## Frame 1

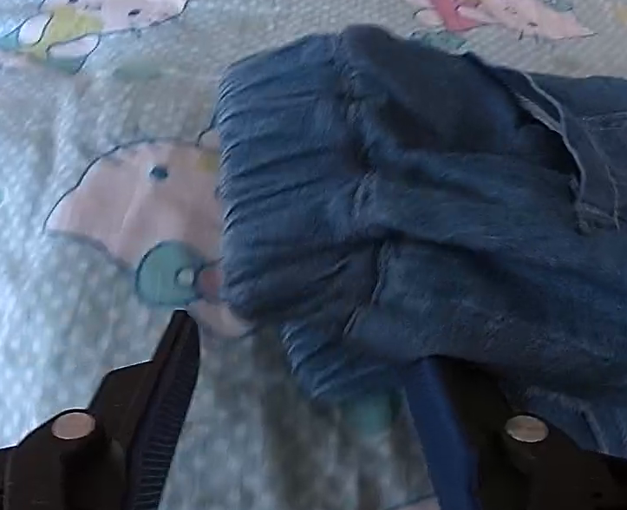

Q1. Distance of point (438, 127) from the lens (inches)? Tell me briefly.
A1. Roughly 5.3 inches from the viewpoint.

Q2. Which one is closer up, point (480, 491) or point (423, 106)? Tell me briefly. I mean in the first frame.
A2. Point (480, 491).

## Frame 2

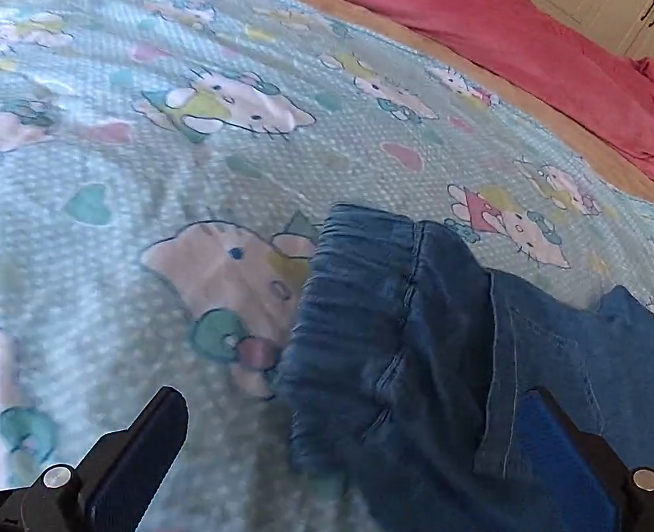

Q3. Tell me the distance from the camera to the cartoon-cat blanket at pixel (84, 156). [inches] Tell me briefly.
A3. 7.6 inches, roughly.

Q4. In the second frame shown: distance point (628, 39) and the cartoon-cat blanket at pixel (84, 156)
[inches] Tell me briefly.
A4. About 123.2 inches.

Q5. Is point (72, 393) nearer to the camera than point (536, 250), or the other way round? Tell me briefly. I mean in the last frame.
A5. point (72, 393)

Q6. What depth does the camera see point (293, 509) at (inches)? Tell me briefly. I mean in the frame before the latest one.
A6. Around 5.2 inches.

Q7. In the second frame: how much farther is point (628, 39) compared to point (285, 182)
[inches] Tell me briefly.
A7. Just about 65.1 inches.

